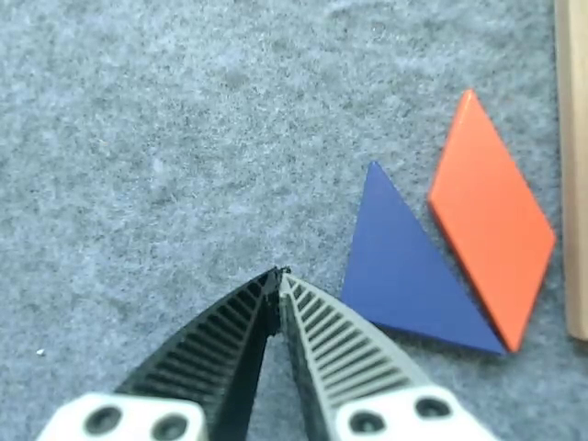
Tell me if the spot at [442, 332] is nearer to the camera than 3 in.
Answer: no
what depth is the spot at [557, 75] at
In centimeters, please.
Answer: 12.3 cm.
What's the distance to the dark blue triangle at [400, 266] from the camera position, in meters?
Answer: Close to 0.117 m.
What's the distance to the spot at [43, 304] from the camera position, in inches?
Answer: I'd say 5.6 in.
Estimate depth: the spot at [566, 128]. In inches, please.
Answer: 4.6 in from the camera.
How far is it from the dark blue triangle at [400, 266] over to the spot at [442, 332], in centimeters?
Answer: I'd say 2.1 cm.
